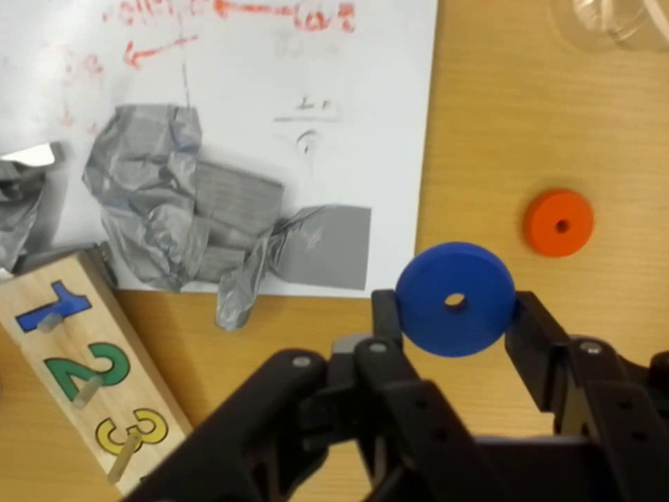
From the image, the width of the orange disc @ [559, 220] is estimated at 1.4 inches.
